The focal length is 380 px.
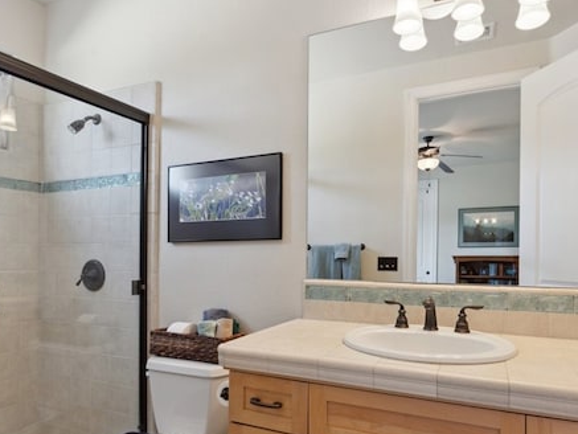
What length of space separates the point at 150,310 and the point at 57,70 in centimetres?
164

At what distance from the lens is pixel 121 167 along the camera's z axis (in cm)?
219

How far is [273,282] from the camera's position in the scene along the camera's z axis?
5.60 ft

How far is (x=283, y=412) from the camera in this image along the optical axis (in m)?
1.05

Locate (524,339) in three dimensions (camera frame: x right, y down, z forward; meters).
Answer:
(0.78, 0.41, 1.16)

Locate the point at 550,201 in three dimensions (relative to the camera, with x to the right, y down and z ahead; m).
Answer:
(0.92, -0.05, 1.24)

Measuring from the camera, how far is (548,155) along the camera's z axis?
125 centimetres

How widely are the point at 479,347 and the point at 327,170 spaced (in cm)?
91

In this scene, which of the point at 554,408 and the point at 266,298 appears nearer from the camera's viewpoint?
the point at 554,408

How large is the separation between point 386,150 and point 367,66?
0.36 meters

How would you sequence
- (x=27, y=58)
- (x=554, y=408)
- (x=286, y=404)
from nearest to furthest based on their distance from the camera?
1. (x=554, y=408)
2. (x=286, y=404)
3. (x=27, y=58)

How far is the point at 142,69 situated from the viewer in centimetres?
220

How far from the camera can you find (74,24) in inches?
98.4

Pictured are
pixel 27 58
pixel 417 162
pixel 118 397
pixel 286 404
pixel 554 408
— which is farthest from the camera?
pixel 27 58

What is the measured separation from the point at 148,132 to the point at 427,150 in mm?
1459

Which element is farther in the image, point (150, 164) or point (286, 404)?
point (150, 164)

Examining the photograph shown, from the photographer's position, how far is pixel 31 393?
2.23m

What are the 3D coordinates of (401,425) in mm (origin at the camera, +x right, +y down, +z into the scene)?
(282, 520, 891)

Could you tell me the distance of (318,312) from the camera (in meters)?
1.59

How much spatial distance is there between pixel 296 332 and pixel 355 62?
44.3 inches

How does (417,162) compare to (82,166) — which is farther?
(82,166)

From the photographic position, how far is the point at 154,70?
84.7 inches

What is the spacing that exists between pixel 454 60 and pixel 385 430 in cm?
131
